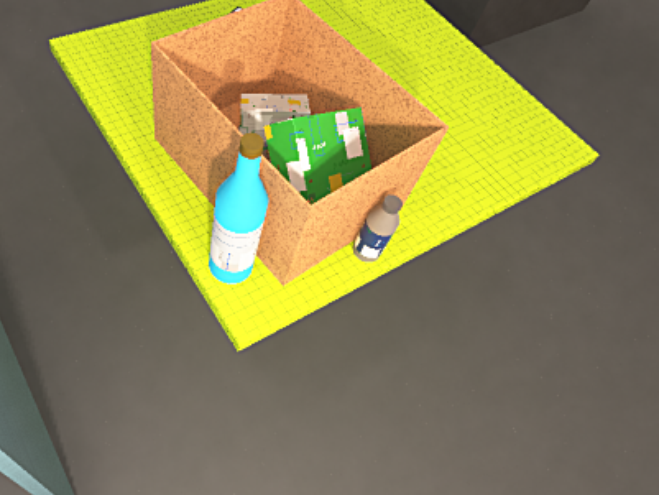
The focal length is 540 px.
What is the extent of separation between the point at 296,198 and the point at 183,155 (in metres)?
0.32

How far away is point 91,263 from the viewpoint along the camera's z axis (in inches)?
60.37

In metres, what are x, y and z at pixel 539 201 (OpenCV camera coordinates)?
(0.757, -0.168, 2.119)

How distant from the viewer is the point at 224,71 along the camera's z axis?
1.03 metres

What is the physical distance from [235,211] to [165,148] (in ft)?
1.19

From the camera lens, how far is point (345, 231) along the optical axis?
0.94 m

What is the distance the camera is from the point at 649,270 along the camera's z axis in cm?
205.3

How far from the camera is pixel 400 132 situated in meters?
0.98

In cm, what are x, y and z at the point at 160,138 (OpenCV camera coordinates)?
(-32.6, -21.0, 101.4)

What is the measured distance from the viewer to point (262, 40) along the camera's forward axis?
1047mm

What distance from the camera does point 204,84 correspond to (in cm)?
101.9

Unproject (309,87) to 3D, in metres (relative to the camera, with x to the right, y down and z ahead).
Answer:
(-0.042, -0.319, 1.095)

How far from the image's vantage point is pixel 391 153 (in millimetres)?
1018

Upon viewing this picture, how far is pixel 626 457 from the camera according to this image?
5.351 ft

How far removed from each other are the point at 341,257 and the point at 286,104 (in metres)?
0.30

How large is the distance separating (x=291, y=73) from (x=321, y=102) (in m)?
0.09

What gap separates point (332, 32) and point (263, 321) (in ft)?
1.72

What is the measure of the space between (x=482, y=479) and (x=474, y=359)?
0.34m
